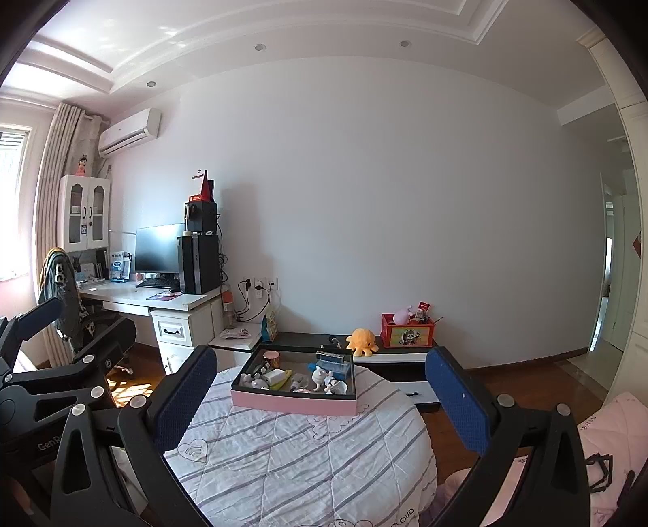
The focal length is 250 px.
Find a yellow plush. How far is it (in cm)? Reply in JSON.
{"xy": [361, 341], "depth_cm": 144.7}
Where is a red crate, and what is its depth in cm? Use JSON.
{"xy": [410, 335], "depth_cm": 150.2}
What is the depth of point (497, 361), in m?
1.702
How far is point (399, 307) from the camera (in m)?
1.704
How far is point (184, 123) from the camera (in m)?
1.640
